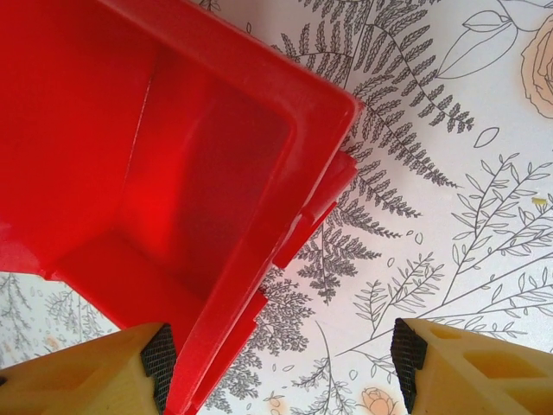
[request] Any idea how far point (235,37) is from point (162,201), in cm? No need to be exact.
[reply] 14 centimeters.
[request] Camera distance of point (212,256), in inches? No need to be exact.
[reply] 8 inches.
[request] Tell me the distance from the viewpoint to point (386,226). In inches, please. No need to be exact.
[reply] 6 inches.
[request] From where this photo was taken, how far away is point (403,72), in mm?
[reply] 125 millimeters.
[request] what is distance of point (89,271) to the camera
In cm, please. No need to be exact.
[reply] 19 centimeters.
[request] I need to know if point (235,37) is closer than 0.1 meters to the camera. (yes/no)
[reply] Yes.
